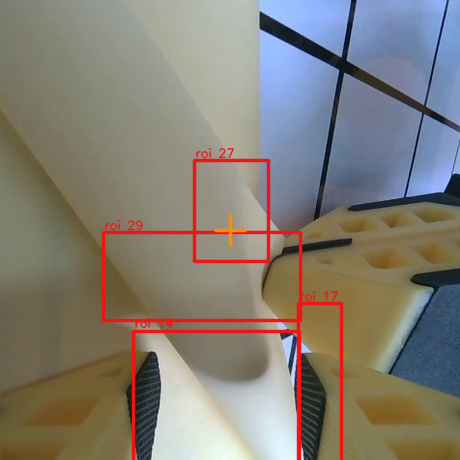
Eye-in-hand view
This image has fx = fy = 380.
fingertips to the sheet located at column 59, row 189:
2.3 inches
